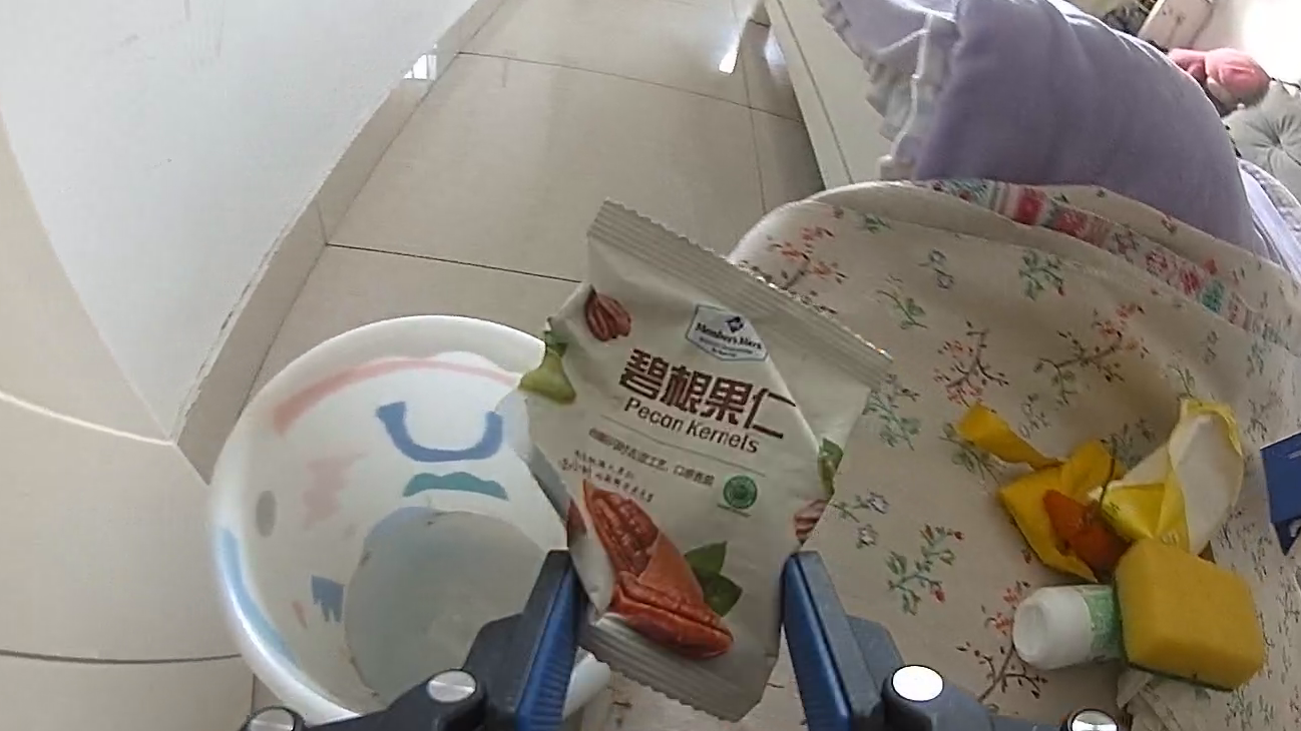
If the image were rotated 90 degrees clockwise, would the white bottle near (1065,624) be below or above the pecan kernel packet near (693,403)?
Below.

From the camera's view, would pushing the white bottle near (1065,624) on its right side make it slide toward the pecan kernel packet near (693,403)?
Yes.

